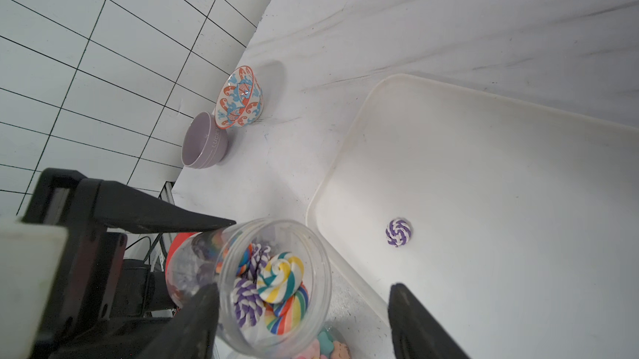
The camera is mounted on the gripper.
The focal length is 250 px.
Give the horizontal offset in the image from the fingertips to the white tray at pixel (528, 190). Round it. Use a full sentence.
The side offset from the fingertips to the white tray works out to 18 cm right.

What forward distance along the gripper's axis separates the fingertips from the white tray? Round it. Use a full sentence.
Counting only the direction the gripper points, the white tray is ahead of the jaw tips by 11 cm.

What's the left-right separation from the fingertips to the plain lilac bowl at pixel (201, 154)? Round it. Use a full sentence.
Centering the tool tip on the plain lilac bowl calls for a sideways translation of 20 cm left.

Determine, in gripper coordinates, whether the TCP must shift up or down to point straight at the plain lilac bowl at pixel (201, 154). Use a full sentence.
In the gripper frame, pointing straight at the plain lilac bowl at pixel (201, 154) requires the gripper to move down.

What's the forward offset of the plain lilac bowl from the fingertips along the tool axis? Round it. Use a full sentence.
The approach-axis offset between the TCP and the plain lilac bowl is 36 cm.

